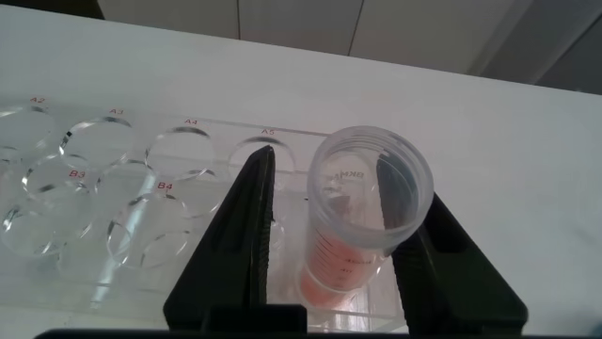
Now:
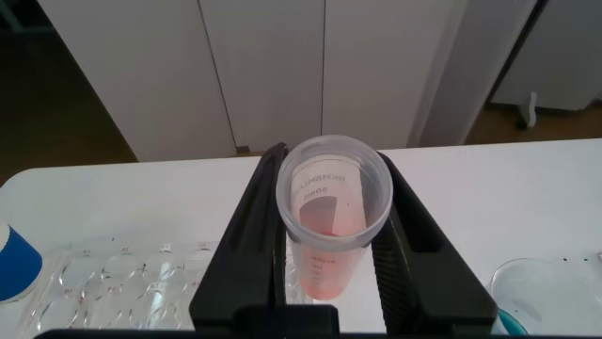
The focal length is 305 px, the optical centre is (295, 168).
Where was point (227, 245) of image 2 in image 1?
on the gripper
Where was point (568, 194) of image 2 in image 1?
out of view
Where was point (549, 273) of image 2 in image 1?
out of view
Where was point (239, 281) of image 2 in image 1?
on the gripper
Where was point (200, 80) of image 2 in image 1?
out of view
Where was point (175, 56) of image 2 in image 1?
out of view
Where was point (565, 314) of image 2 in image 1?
out of view
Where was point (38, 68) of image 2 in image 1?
out of view
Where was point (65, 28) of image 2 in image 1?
out of view
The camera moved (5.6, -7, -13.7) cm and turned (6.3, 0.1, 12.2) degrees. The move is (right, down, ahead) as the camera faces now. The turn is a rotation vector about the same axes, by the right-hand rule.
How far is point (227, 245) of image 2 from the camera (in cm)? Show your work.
Same point in image 1: it moves with the camera, so can't triangulate
Depth by eye ≈ 8.0 cm
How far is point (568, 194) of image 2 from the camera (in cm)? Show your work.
Same point in image 1: out of view, so can't triangulate
Depth by eye ≈ 38.1 cm
